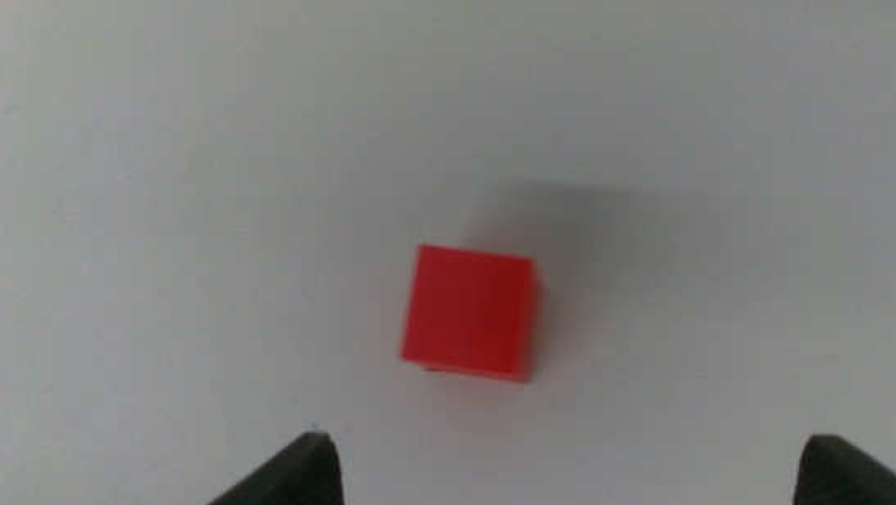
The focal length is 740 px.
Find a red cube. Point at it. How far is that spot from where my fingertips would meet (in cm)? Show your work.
Where the fingertips would meet: at (565, 491), depth: about 11.9 cm
Red cube: at (470, 312), depth: about 28.4 cm
Forward = object depth - fingertip depth = 28.4 - 11.9 = 16.5 cm
Right of the fingertips: about -2.7 cm
Down from the fingertips: about -2.4 cm
Distance = sqrt(forward^2 + right^2 + down^2) = sqrt(16.5^2 + (-2.7)^2 + (-2.4)^2) = 16.9 cm
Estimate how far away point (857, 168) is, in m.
0.35
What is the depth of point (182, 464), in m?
0.35
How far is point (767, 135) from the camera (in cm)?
35.6
